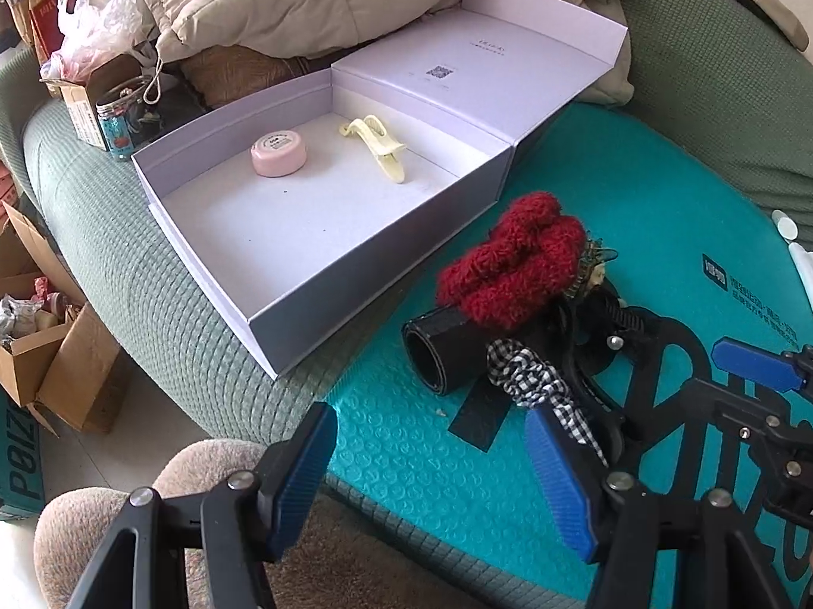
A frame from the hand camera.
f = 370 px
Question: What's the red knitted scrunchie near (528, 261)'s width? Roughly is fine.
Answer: 2 in

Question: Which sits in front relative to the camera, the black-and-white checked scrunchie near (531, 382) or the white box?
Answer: The black-and-white checked scrunchie

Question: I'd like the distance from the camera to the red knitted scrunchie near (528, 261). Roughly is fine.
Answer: 7 in

